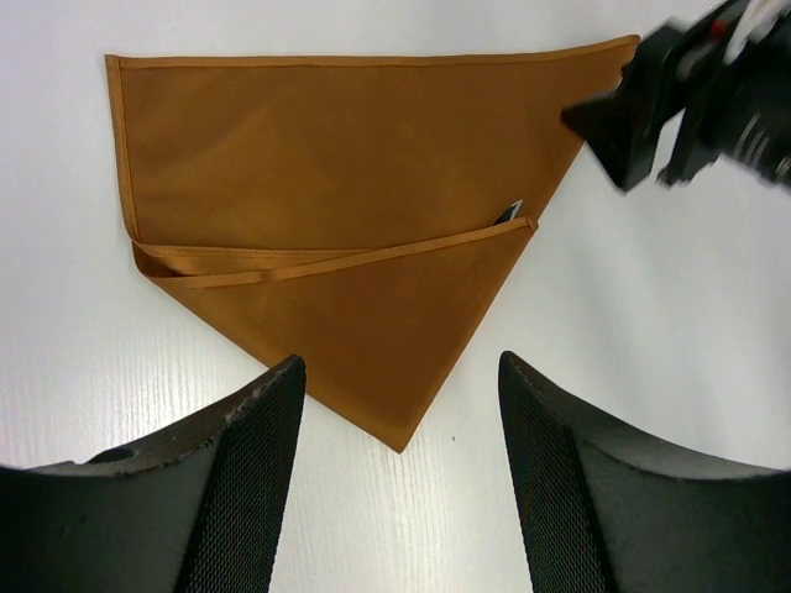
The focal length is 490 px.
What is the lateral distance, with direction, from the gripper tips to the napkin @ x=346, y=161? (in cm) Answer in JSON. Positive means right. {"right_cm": -4.3}
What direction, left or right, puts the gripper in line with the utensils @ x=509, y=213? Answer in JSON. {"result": "right"}
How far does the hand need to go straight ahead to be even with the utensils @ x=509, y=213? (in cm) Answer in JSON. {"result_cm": 25.0}
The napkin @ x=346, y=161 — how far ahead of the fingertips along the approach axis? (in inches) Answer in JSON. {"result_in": 9.9}
